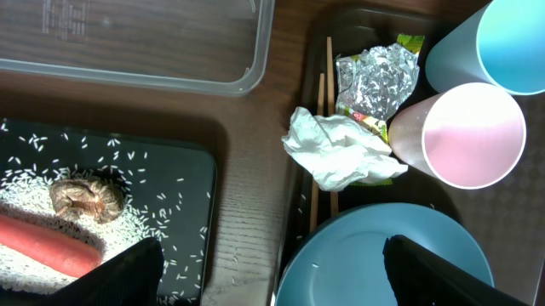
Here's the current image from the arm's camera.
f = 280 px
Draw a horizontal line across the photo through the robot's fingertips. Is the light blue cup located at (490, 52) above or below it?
above

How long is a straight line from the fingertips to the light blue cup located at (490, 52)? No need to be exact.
11 in

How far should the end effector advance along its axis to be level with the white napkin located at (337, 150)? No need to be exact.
6 in

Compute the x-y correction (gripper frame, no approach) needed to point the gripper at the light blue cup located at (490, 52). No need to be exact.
right by 8 in, up by 2 in

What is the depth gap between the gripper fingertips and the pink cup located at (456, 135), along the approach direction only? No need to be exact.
6 in

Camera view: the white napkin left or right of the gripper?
right

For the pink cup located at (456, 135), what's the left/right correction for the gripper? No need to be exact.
right by 6 in

